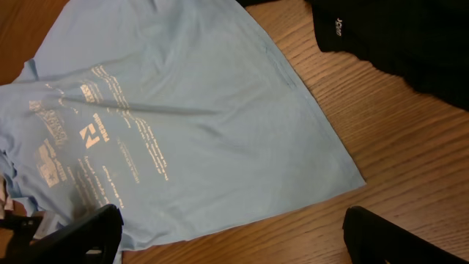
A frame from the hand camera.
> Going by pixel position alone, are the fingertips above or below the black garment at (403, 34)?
below
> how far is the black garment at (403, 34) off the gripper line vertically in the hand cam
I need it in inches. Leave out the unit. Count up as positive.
+2.4
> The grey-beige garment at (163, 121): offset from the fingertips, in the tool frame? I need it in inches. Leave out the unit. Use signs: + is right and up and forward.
[-4.3, -2.8, +10.9]
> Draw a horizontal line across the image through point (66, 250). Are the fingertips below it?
nope
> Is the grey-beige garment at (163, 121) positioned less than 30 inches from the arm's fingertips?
yep
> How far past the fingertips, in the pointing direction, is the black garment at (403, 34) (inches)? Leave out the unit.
6.6
